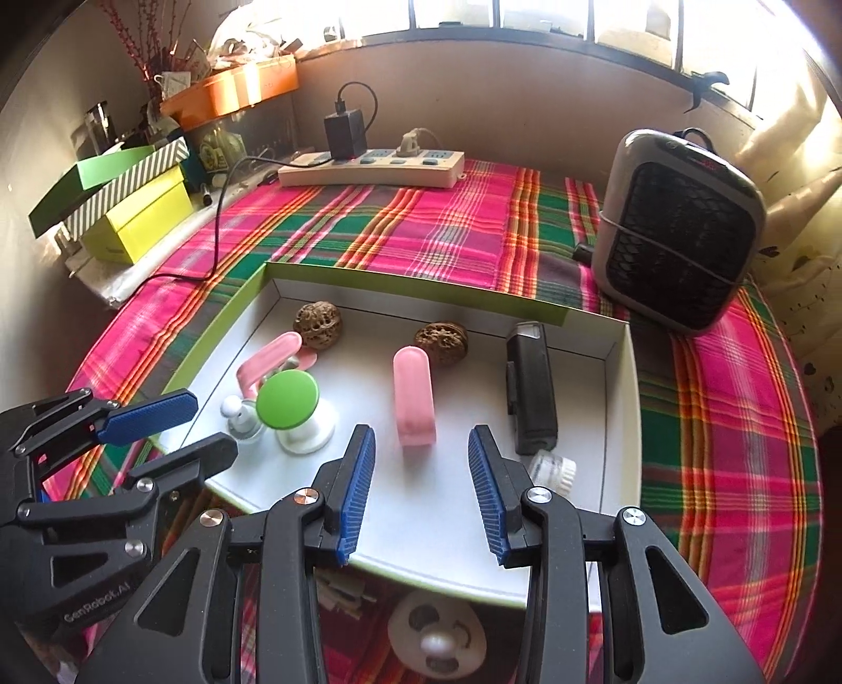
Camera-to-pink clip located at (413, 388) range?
150 millimetres.
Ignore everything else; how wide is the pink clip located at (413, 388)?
17 millimetres.
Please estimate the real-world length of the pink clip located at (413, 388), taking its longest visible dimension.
49 millimetres.
